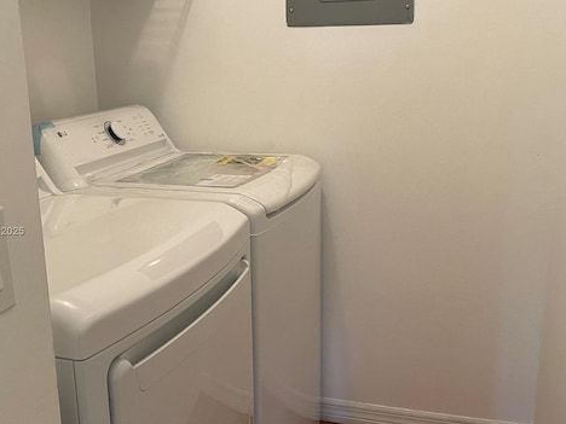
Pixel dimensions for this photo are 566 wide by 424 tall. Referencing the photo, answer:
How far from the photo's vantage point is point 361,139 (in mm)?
2069

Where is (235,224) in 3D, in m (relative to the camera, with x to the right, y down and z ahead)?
(-0.10, 0.03, 1.39)

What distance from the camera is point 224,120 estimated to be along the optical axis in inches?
84.7

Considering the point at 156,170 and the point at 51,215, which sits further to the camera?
the point at 156,170

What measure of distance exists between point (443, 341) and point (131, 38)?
1392 mm

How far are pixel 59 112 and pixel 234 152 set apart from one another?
55 cm

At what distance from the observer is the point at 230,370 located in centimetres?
138

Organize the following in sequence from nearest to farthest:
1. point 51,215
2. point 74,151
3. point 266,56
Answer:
point 51,215
point 74,151
point 266,56

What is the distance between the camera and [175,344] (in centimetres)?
113

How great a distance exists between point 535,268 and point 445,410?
562mm

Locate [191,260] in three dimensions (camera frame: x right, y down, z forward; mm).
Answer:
(-161, 85, 1180)

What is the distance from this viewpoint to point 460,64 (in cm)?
195

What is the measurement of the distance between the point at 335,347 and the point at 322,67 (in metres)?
0.92

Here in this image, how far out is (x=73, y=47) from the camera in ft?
6.81

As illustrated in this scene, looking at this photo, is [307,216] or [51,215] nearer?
[51,215]

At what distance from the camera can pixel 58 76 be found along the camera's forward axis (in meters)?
2.00

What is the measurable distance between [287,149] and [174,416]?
1132 mm

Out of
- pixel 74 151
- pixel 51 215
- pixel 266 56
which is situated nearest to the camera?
pixel 51 215

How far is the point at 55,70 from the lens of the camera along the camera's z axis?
1.97 meters

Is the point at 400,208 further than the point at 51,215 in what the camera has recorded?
Yes

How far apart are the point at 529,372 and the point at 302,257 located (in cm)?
86

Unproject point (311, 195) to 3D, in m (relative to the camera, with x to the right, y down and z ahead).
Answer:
(0.08, -0.05, 1.88)

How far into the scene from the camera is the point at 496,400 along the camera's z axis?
2.18 m
